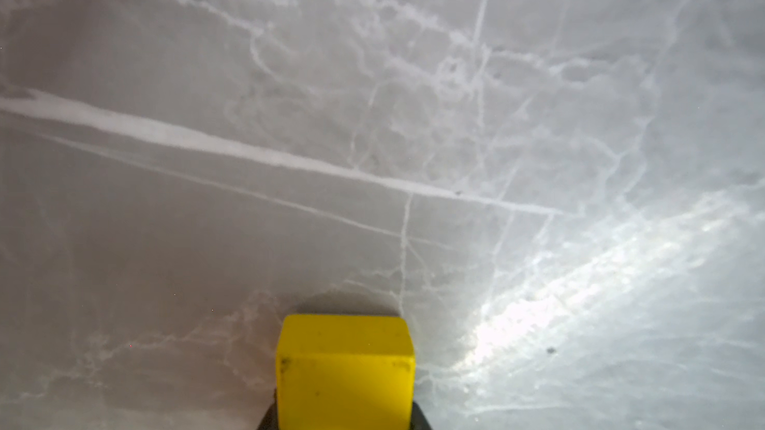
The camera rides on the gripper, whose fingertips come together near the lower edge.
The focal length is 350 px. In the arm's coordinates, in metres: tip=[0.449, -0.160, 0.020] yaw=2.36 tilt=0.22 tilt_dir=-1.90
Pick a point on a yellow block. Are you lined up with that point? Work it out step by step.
Yellow block: pixel (343, 376)
Where the gripper would land: (346, 422)
Offset right in the picture: about 0.000 m
Offset up in the picture: about 0.023 m
Picture right, in the arm's axes = (cos(yaw), sin(yaw)) = (cos(2.36), sin(2.36)) = (-0.710, 0.704)
Picture up, in the arm's axes = (-sin(yaw), cos(yaw)) = (-0.704, -0.710)
Move = offset right * picture right + offset up * picture up = 0.000 * (-0.710, 0.704) + 0.023 * (-0.704, -0.710) = (-0.016, -0.016) m
New position = tip + move = (0.449, -0.160) + (-0.016, -0.016) = (0.433, -0.176) m
Distance to move = sqrt((-0.016)^2 + (-0.016)^2) = 0.023 m
Lined up (within 0.02 m)? 0.023 >= 0.02, so no
